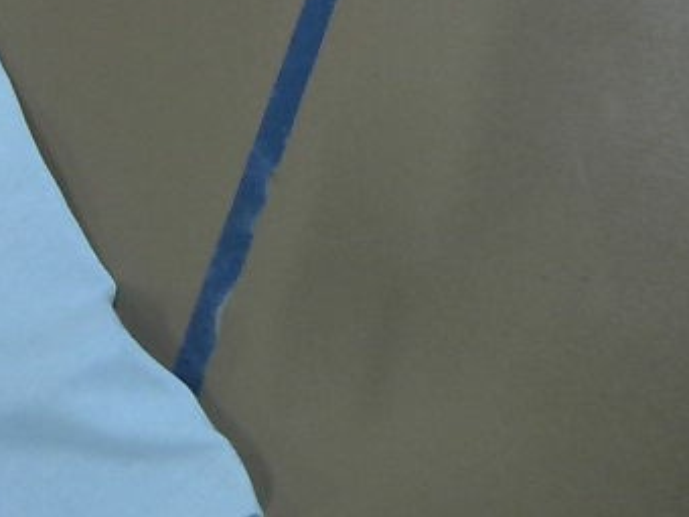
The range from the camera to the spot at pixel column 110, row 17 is 30.8 centimetres.
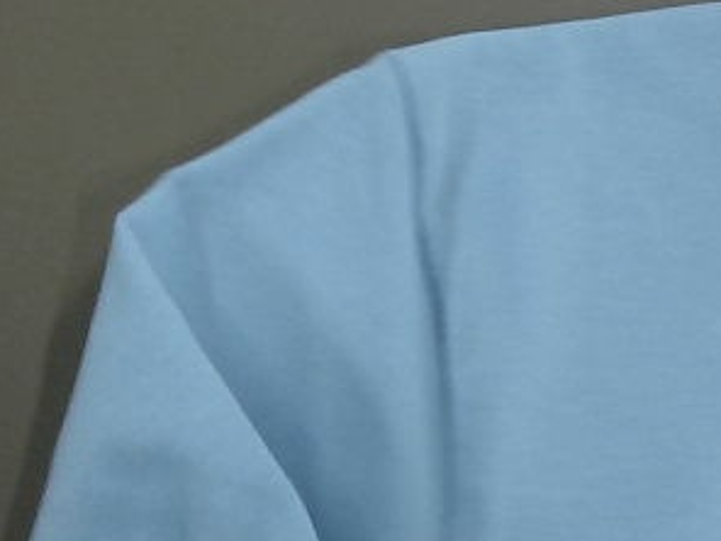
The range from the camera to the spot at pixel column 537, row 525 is 20.8 centimetres.
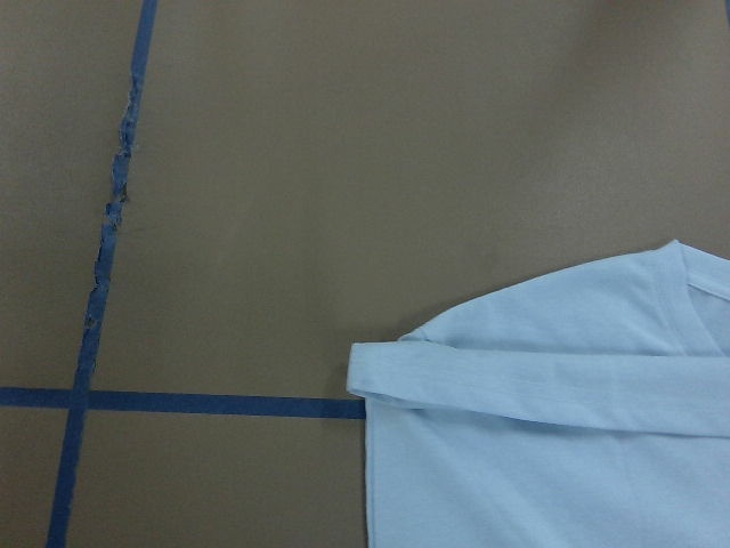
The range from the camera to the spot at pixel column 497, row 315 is 29.3 centimetres.
